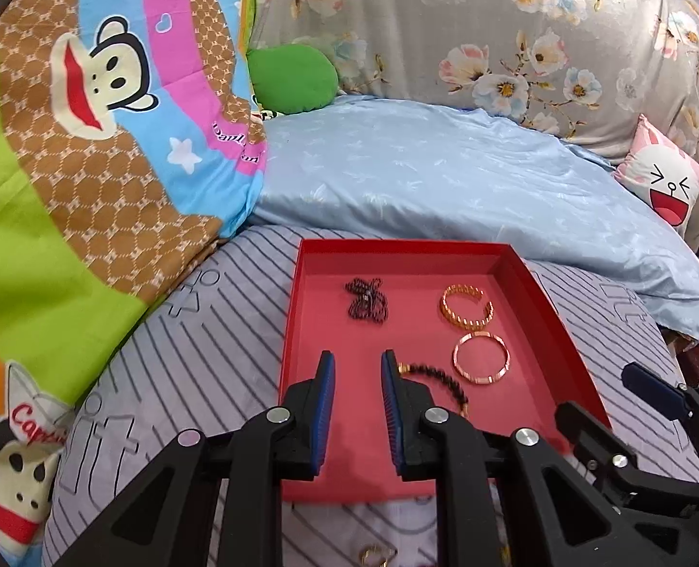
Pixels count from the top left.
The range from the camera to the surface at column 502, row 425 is 199 millimeters.
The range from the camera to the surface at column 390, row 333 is 272 millimeters.
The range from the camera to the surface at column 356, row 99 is 911 millimeters.
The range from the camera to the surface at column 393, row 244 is 304 millimeters.
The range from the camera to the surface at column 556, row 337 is 221 millimeters.
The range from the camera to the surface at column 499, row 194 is 441 millimeters.
